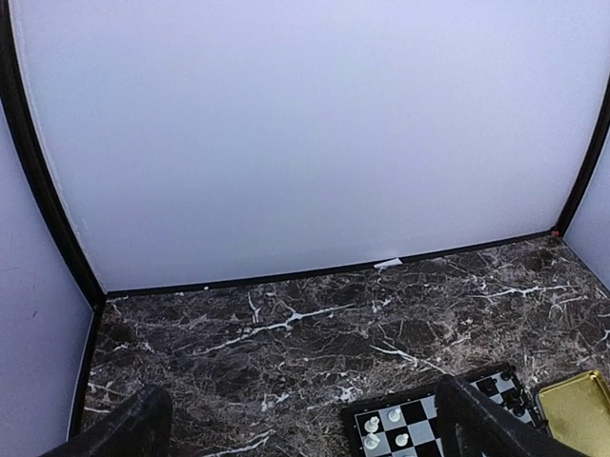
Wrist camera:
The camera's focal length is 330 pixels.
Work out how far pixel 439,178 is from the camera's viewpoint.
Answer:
around 57.5 cm
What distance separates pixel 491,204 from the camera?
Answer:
around 64.3 cm
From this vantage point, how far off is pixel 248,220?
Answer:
around 55.1 cm
